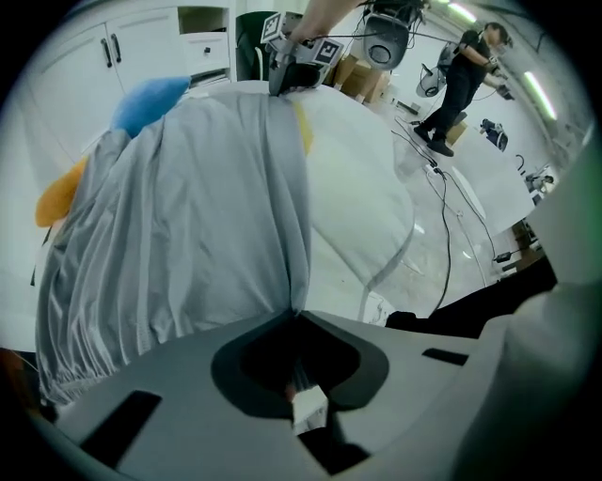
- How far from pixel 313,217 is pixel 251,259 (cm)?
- It comes to 7.5 centimetres.
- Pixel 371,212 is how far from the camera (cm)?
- 16.2 centimetres.
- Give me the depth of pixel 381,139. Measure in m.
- I'd estimate 0.223 metres.
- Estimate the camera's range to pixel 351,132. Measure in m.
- Maybe 0.201 metres.
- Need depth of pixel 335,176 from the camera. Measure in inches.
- Roughly 6.5 inches from the viewpoint.
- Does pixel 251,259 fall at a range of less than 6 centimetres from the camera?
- No
